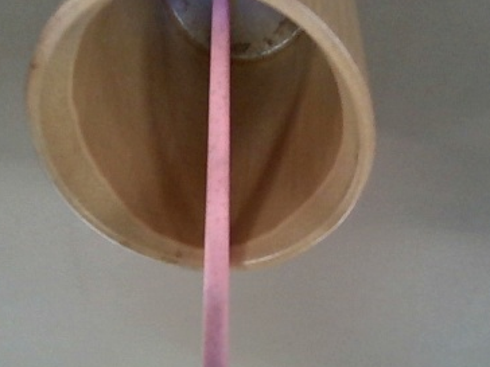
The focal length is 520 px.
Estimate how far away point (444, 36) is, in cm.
22.2
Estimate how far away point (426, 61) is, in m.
0.231
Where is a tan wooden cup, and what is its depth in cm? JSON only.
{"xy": [119, 70], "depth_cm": 15.3}
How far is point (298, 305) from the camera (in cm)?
36.5
